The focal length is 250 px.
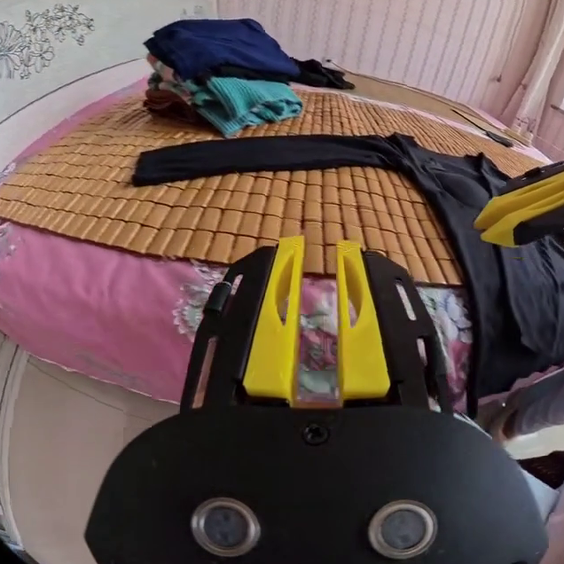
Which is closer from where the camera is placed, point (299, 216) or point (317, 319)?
point (317, 319)

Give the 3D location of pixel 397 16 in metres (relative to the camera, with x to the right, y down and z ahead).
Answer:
(0.732, -1.820, 0.943)

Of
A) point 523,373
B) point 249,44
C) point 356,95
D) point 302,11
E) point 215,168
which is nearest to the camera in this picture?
point 523,373

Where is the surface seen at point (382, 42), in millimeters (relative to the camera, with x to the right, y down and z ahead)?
(659, -1690, 1131)

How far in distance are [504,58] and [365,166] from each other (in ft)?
7.518

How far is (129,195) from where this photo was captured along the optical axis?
300 mm

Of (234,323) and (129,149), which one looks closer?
(234,323)

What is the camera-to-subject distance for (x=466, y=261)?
0.252 metres

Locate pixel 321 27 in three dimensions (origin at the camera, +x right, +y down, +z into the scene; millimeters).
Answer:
(196, -1737, 1128)

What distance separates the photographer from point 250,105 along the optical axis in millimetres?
403

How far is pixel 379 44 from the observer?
1.152 meters

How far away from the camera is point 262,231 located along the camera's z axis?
0.897ft

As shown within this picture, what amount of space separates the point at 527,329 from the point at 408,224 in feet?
0.680

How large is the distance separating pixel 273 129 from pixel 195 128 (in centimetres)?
16.3

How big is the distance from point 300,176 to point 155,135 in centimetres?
31.7

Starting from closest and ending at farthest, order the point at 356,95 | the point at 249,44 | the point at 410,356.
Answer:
1. the point at 410,356
2. the point at 249,44
3. the point at 356,95

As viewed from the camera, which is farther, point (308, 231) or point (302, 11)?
point (302, 11)

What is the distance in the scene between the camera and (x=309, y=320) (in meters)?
0.220

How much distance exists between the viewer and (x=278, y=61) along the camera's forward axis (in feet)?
1.444

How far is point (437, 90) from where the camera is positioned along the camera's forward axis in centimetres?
133.2

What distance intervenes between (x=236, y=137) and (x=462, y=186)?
1.461 ft

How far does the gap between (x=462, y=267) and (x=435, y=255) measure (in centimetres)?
3.8

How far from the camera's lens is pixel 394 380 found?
2.51 inches
